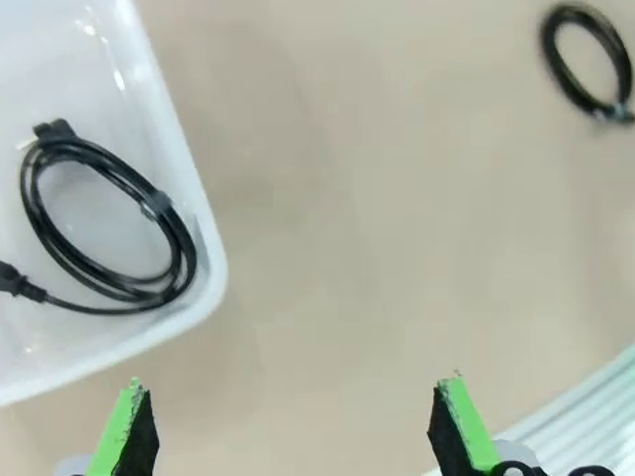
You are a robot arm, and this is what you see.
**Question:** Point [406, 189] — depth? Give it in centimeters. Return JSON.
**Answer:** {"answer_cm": 45.2}

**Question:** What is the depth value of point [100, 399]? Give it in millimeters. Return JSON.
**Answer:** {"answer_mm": 375}

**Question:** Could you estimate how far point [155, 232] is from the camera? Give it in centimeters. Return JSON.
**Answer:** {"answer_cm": 39.5}

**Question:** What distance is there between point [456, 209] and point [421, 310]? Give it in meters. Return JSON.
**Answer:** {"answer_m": 0.102}

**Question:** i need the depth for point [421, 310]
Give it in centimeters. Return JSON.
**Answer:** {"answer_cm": 44.2}

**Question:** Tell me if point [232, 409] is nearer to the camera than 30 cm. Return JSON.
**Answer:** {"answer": false}

